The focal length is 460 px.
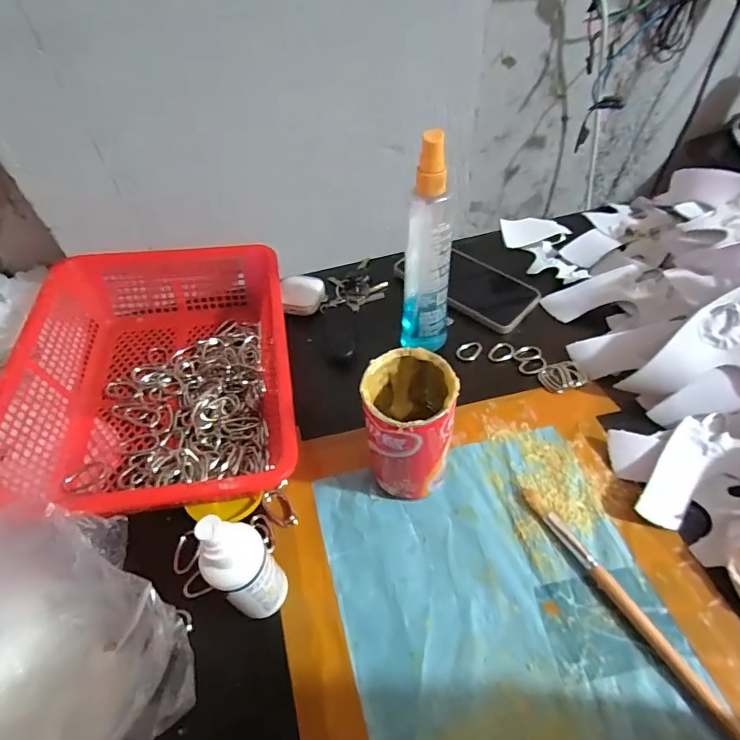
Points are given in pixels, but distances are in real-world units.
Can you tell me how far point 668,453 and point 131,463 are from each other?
1.467 ft

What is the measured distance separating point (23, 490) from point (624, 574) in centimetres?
45.2

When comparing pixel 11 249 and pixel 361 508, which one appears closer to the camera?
pixel 361 508

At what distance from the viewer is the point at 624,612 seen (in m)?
0.314

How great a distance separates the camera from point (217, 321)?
52.2 centimetres

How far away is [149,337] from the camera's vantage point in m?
0.499

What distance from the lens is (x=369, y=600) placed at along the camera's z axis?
33.2 cm

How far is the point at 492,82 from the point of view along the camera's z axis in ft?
1.884

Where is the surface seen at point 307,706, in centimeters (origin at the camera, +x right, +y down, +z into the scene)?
(-4.0, 21.9, 29.8)

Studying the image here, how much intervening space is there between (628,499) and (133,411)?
43.9 cm

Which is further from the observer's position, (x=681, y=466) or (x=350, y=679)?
(x=681, y=466)

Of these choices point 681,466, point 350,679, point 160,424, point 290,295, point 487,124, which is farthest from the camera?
point 487,124

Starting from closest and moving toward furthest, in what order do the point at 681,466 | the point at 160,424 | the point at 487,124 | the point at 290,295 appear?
1. the point at 681,466
2. the point at 160,424
3. the point at 290,295
4. the point at 487,124

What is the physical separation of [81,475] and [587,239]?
577 mm

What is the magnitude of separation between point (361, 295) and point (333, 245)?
0.093 m

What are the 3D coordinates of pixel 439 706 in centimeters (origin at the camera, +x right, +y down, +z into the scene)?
(4.4, 21.4, 29.0)

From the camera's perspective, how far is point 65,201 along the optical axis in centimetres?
44.2

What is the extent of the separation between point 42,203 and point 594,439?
556 mm

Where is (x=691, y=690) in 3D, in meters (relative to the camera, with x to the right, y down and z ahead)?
(0.201, 0.201, 0.286)

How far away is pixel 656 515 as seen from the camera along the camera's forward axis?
0.350 metres

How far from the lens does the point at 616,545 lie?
1.134 feet

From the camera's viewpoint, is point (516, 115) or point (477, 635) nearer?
point (477, 635)

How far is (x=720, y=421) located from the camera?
0.380 m
